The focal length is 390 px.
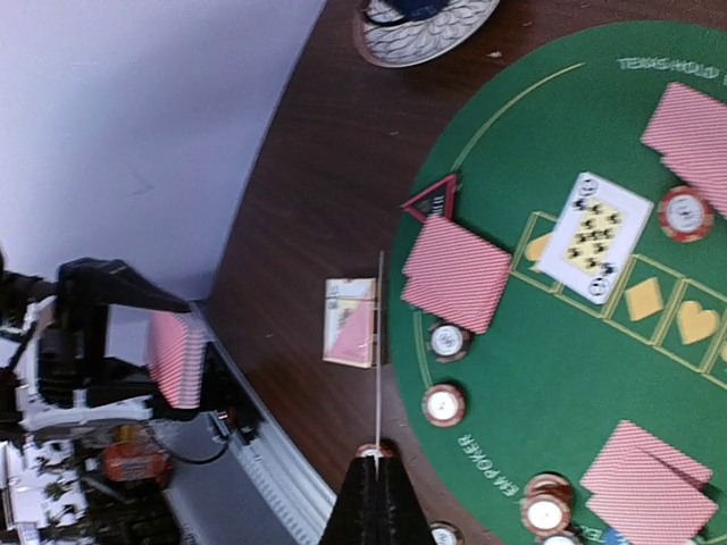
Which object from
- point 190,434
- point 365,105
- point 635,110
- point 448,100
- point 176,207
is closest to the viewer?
point 635,110

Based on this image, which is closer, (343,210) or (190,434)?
(343,210)

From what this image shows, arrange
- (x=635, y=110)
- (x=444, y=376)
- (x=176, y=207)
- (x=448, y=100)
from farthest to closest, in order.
(x=176, y=207), (x=448, y=100), (x=444, y=376), (x=635, y=110)

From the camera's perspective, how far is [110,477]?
2.349 ft

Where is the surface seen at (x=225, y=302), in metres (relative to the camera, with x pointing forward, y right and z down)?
(0.619, -0.242, 0.056)

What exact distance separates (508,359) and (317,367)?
24.0cm

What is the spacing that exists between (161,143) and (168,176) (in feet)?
0.193

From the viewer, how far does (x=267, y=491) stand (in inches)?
19.70

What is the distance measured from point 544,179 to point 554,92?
8.4 cm

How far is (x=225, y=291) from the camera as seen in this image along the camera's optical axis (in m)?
0.623

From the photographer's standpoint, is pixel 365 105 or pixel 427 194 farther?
pixel 365 105

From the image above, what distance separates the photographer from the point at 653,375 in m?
0.221

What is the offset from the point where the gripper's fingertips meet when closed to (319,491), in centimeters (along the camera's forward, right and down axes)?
(34.1, -6.5, 22.8)

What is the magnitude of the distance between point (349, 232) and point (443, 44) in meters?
0.238

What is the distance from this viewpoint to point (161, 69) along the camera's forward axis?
475 mm

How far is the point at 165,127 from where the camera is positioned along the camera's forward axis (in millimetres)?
528

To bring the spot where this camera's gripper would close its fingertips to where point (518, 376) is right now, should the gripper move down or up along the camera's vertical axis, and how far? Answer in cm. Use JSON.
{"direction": "down", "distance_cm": 3.3}

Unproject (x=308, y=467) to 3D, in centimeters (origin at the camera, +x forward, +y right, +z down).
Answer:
(44.9, -7.8, 25.5)

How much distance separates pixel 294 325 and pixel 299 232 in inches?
4.82

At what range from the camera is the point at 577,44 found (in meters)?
0.274

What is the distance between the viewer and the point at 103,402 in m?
0.233

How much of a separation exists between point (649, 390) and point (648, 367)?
1.7 centimetres

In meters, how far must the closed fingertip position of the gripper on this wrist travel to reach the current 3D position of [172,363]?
0.213

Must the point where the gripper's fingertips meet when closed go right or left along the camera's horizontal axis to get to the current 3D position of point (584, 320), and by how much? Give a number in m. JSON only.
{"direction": "right", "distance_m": 0.164}

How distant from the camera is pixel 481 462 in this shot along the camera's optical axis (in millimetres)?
304

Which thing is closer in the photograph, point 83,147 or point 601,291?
point 601,291

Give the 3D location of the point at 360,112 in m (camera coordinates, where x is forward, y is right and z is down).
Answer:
(0.450, -0.010, -0.193)
